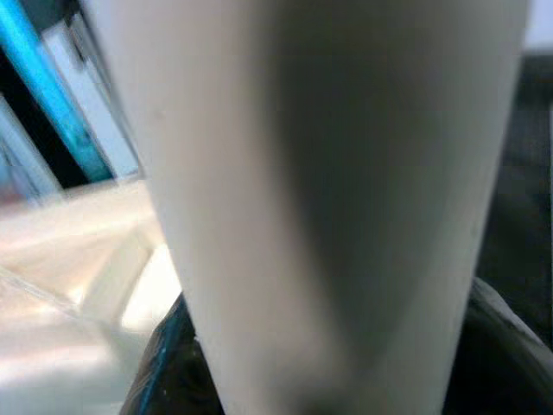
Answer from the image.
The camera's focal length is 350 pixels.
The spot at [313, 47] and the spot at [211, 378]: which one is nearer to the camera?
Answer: spot at [313, 47]
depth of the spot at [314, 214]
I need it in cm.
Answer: 4.6
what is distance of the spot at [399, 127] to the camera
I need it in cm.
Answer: 4.5
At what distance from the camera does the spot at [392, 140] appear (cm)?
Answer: 4.5
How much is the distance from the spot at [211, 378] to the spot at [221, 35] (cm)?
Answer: 5.4
